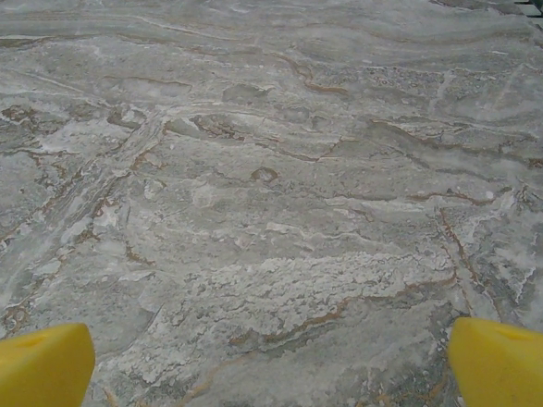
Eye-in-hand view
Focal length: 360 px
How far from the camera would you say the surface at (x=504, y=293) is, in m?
Its depth is about 0.164 m.

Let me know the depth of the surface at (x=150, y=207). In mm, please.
Approximately 192 mm.

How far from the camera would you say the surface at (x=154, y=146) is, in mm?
Somewhere near 220 mm.

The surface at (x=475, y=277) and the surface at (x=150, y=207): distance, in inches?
roughly 6.5 in

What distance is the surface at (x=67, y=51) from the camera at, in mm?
Depth: 288 mm.

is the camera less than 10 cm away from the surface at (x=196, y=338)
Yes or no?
No.

